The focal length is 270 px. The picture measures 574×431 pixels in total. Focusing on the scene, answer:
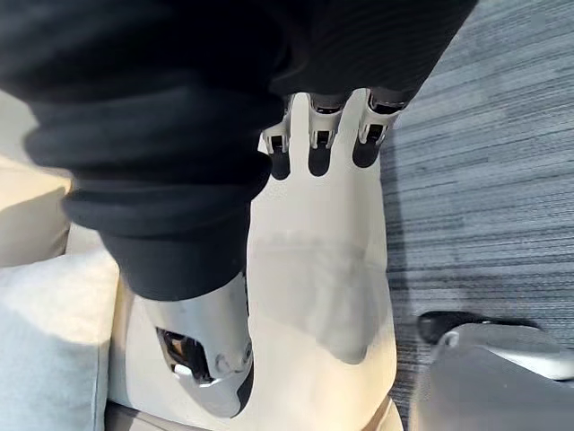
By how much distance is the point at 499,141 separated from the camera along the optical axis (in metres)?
0.57

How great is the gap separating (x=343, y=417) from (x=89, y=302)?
390 millimetres

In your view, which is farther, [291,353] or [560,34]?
[560,34]

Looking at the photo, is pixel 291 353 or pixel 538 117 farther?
pixel 538 117

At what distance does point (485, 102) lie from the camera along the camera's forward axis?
603 mm

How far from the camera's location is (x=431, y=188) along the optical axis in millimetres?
614

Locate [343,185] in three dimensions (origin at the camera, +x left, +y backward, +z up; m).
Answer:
(-0.073, -0.312, 0.047)

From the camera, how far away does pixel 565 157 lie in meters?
0.51

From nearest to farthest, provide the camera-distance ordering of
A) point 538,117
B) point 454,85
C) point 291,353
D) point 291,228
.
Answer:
point 291,353 → point 291,228 → point 538,117 → point 454,85

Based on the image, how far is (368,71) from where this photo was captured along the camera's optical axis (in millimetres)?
76

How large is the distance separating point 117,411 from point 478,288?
0.65 metres

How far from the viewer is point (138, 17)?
0.118 ft

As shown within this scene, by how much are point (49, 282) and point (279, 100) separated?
49.9cm

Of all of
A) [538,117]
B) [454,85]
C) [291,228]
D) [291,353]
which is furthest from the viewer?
[454,85]

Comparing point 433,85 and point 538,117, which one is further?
point 433,85

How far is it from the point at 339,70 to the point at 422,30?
0.068 ft

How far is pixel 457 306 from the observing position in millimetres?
539

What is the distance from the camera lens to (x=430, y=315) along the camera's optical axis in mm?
558

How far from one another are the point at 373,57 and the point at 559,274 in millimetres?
639

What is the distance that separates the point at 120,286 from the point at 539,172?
2.632 ft

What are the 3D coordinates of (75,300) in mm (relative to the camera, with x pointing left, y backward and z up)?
(306, -407, -111)

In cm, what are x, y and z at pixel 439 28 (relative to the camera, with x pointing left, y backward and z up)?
(-3.9, -6.6, 4.9)

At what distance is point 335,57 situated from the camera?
68mm
